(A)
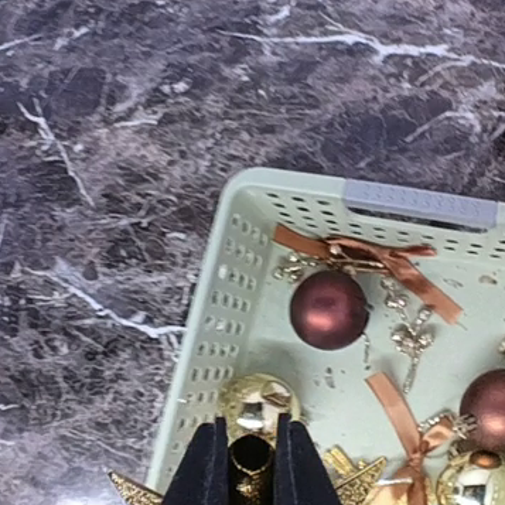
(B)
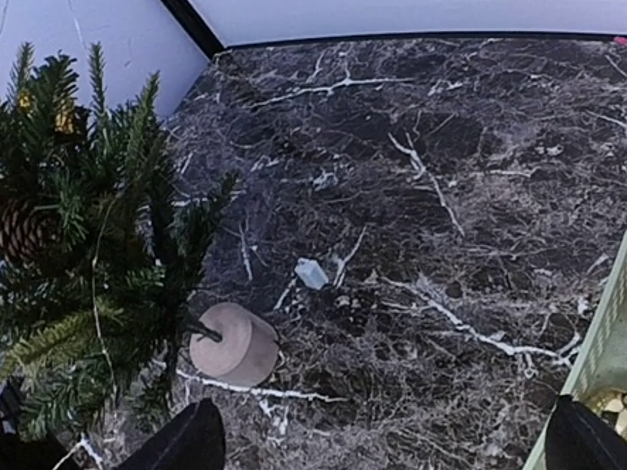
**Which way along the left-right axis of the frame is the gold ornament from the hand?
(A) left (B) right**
(B)

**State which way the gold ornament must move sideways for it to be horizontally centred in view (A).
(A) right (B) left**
(A)

